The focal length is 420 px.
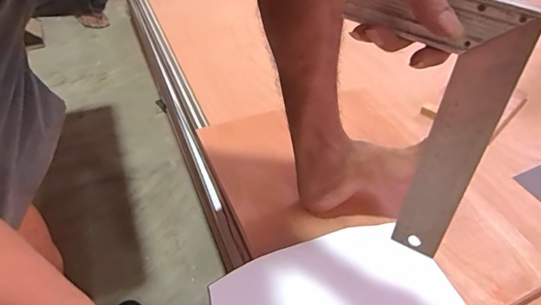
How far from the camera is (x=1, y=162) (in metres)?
0.471

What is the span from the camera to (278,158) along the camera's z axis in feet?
2.357

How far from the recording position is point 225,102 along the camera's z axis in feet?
2.825

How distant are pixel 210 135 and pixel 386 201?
33.3cm

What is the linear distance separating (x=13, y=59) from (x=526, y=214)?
71.5 centimetres

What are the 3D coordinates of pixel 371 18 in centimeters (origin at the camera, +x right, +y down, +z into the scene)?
(7.9, -10.4, 32.2)

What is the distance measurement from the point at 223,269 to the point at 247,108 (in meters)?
0.466

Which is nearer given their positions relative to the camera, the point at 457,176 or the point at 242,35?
the point at 457,176

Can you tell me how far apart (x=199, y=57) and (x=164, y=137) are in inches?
20.96

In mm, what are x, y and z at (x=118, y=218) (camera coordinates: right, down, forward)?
(-428, 185, 1238)

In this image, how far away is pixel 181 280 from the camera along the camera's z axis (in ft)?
3.567

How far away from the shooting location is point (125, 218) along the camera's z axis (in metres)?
1.238

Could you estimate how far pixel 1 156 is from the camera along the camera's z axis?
1.543 feet

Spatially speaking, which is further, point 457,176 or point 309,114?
point 309,114

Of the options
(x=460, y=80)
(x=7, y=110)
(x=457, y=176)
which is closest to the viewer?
(x=460, y=80)

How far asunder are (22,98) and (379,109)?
23.04 inches

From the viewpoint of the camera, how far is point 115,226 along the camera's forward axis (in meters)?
1.215

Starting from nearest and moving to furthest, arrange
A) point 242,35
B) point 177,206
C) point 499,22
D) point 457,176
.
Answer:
point 499,22 → point 457,176 → point 242,35 → point 177,206

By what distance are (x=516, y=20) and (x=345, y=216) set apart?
16.02 inches

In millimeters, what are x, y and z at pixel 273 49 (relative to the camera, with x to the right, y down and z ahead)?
(4, -129, 530)

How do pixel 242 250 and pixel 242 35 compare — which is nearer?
pixel 242 250

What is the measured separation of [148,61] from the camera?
72.39 inches

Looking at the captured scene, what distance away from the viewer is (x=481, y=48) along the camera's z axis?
0.948ft
